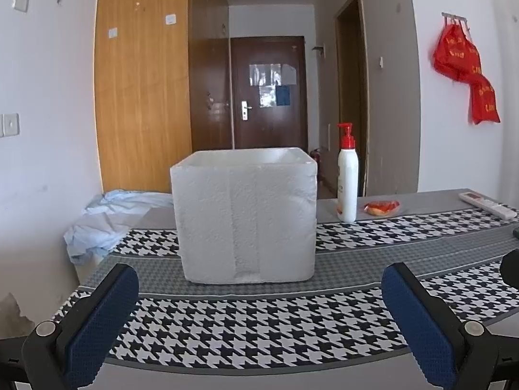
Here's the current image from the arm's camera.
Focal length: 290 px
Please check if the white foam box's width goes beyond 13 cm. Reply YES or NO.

YES.

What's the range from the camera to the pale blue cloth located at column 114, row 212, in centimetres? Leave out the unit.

139.8

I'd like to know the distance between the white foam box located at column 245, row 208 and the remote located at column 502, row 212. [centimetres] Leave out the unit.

58.7

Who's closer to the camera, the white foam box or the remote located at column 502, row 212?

white foam box

